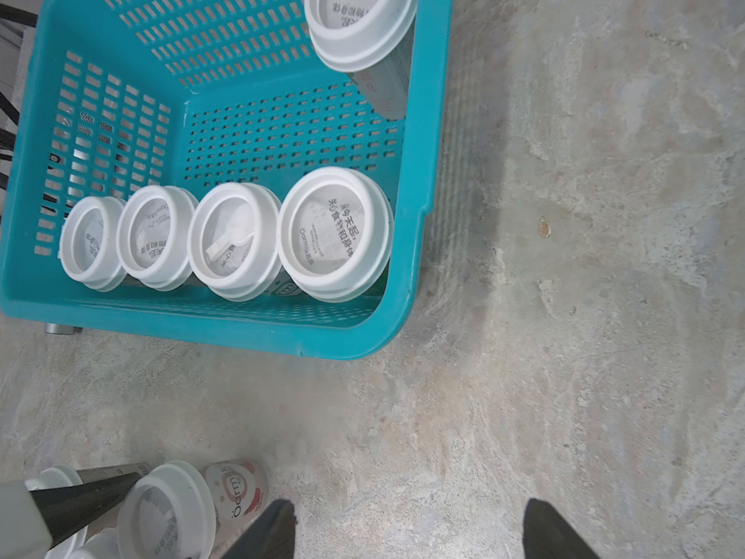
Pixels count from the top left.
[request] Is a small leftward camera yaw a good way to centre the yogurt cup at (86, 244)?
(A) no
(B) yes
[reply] (B)
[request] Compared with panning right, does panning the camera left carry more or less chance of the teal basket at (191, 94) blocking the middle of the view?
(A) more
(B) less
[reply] (A)
